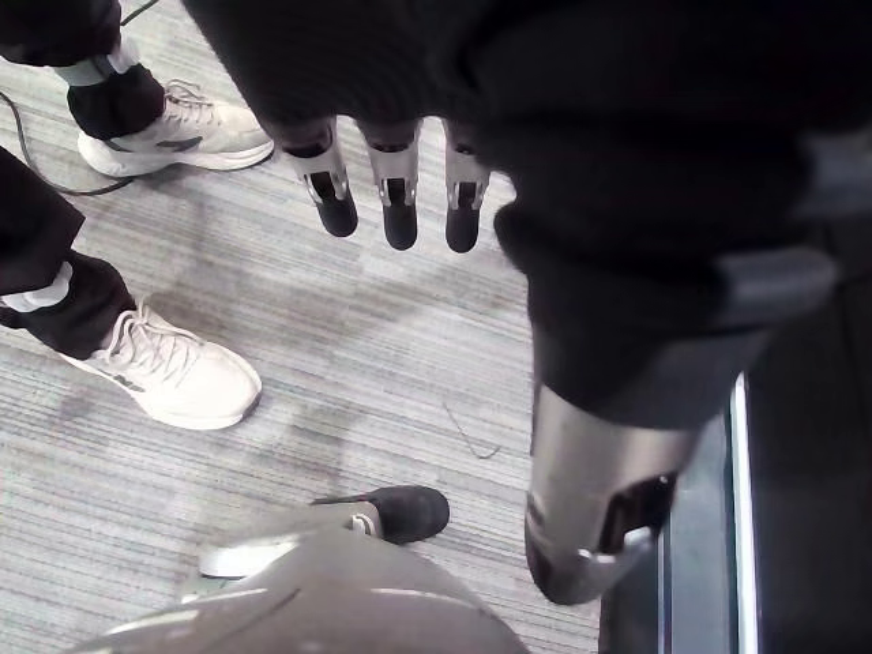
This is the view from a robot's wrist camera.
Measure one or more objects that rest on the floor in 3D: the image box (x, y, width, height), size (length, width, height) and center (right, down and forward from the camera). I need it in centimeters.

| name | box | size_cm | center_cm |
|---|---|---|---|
| white sneaker | [63, 304, 199, 127] | [17.9, 9.9, 9.5] | [-30.7, 5.8, 49.8] |

